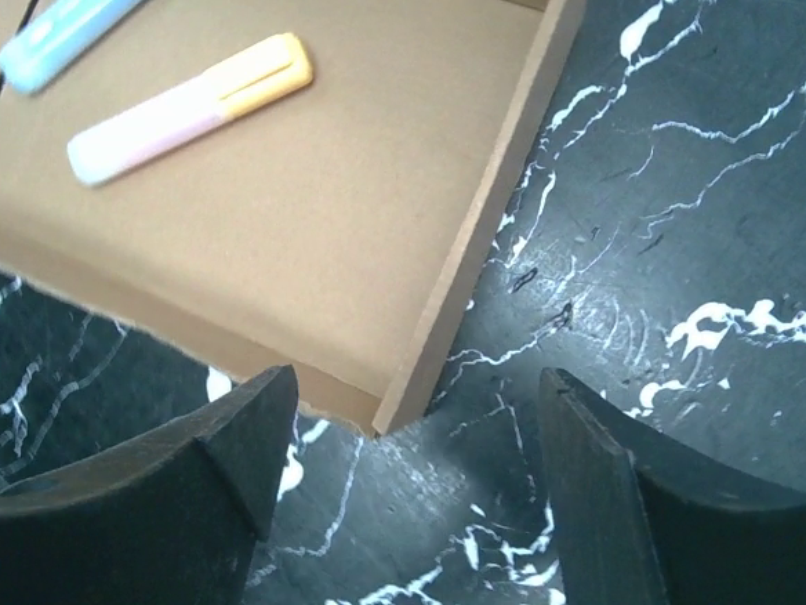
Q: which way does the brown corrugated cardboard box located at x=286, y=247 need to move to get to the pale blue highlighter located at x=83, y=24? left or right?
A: left
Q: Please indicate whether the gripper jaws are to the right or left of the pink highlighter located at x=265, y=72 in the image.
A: right
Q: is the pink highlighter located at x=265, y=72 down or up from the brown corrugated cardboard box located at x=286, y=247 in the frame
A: up
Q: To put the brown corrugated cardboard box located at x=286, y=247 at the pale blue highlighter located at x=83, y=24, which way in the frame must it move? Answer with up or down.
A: up
